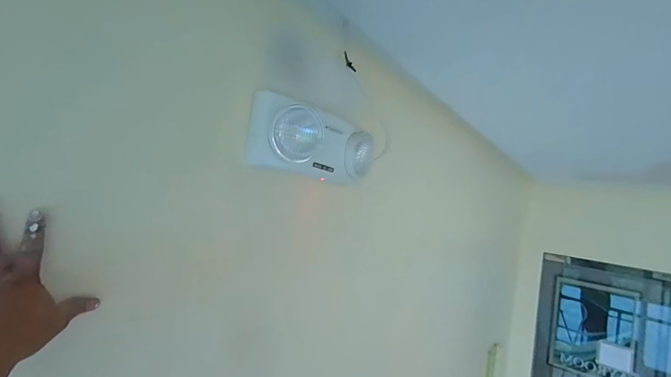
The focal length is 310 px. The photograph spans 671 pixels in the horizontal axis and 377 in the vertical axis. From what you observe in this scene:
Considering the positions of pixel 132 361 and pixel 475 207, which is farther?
pixel 475 207

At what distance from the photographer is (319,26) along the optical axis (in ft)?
2.268

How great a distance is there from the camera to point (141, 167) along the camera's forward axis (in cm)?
58.0

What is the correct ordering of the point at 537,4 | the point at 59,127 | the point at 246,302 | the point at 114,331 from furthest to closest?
1. the point at 537,4
2. the point at 246,302
3. the point at 114,331
4. the point at 59,127

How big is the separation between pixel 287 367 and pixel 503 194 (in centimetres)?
203.1

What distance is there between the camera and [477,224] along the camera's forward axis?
227.9 cm

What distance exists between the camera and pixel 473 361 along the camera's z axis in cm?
201.5

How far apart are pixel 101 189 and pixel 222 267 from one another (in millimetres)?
341

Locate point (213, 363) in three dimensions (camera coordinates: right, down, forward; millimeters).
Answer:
(-273, 390, 690)

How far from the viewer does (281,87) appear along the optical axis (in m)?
0.726

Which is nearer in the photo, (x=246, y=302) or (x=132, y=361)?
(x=132, y=361)

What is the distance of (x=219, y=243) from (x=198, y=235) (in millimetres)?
67

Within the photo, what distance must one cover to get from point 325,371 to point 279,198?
545 millimetres

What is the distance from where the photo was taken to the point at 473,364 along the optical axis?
2.011 metres

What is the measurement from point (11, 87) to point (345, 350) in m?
1.019

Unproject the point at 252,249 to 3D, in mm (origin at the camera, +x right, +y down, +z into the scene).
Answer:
(-227, 166, 850)

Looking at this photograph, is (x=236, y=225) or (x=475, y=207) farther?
(x=475, y=207)

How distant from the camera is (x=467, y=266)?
2.222 metres

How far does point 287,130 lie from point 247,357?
0.595m

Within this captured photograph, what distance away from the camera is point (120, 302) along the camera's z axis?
50.7 cm

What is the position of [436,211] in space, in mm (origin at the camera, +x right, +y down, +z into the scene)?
(728, 170, 2234)

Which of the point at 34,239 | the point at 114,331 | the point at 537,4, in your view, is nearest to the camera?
the point at 34,239

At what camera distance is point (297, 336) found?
0.919 metres
